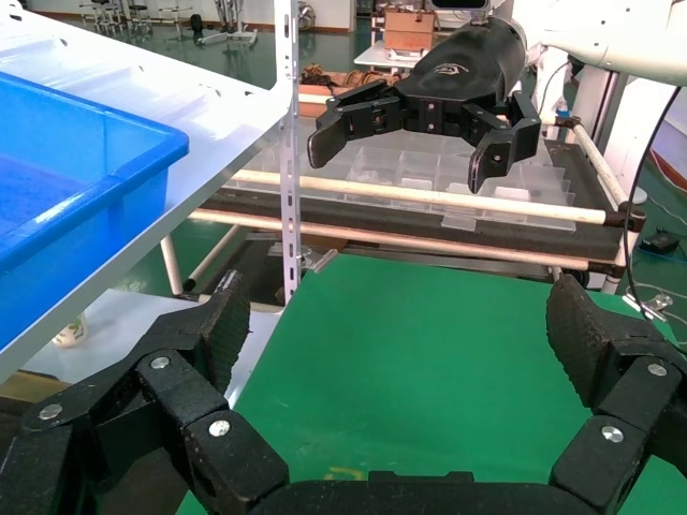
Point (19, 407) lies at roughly 0.631 m from the camera.
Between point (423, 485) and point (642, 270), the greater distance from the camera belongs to point (642, 270).
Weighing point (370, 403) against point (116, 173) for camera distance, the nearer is point (116, 173).
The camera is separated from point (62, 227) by 0.281 m.
